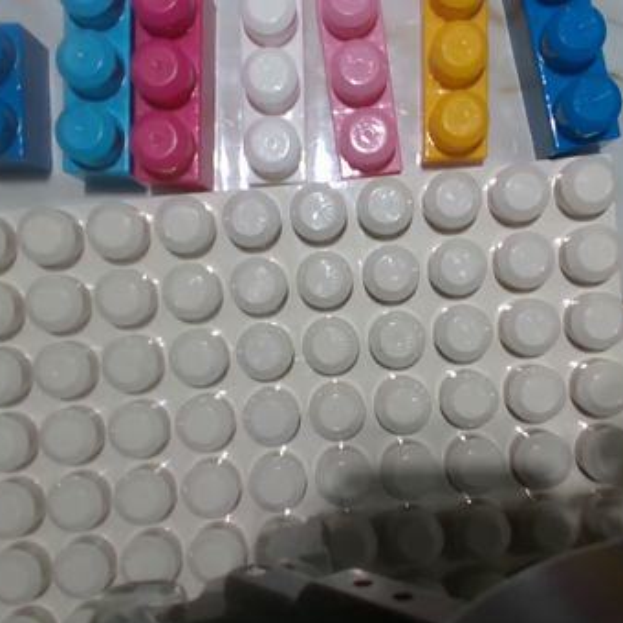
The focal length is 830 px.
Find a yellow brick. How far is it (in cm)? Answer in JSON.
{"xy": [457, 120], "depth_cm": 38.8}
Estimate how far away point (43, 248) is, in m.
0.385
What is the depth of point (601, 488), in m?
0.402
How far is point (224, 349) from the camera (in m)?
0.394
